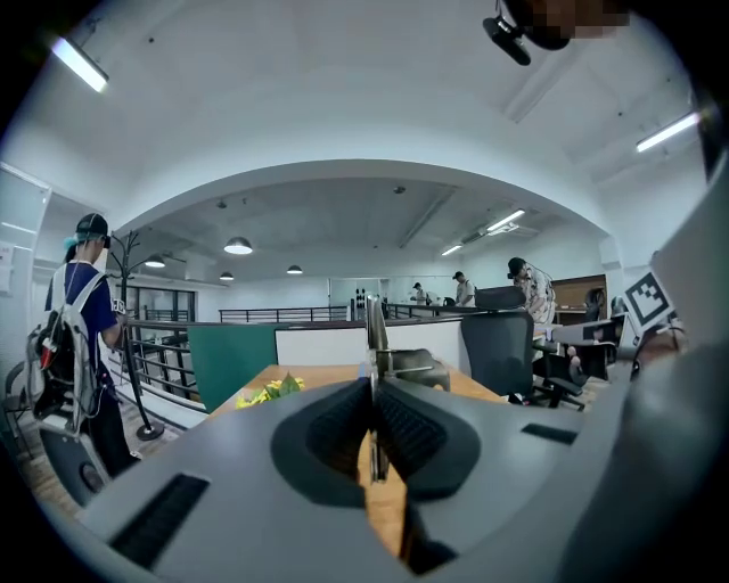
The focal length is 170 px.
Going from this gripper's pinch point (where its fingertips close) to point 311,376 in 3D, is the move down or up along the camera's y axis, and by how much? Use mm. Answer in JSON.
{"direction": "down", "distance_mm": 359}

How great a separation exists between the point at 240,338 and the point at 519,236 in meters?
5.95

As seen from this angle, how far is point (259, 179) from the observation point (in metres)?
1.09

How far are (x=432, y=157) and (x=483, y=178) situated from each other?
19.60 inches

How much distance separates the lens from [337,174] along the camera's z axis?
117.5cm

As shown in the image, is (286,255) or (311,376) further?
(286,255)

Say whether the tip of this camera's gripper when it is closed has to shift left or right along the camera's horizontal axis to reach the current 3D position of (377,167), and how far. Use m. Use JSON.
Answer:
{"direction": "right", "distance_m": 0.087}

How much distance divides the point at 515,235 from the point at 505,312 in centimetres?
463.3

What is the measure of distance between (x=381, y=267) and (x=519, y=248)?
3985mm

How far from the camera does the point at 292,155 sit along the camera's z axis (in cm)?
101.7

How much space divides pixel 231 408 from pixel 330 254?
466.2cm

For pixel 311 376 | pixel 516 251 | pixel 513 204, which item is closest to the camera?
pixel 311 376

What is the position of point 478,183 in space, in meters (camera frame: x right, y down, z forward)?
(1.012, -0.961, 1.209)

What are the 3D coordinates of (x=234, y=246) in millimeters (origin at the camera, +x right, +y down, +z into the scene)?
(-2247, -779, 2477)

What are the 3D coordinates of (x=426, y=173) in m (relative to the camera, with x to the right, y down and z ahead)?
(0.491, -0.944, 1.166)

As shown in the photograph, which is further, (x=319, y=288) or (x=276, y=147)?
(x=319, y=288)

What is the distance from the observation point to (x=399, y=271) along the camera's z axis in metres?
5.05

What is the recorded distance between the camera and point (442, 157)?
1085 millimetres

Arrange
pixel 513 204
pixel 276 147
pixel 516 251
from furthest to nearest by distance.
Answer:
pixel 516 251 → pixel 513 204 → pixel 276 147

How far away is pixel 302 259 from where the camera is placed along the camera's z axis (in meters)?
4.71

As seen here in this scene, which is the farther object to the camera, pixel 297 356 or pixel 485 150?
pixel 485 150

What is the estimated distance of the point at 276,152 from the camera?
39.86 inches

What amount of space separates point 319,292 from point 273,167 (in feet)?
12.71

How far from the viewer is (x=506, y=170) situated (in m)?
1.12

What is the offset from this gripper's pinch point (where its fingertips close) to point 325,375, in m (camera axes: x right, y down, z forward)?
(-0.203, 0.356, 0.670)

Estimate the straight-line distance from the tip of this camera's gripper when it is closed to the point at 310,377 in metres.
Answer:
0.78

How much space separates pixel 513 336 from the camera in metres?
0.86
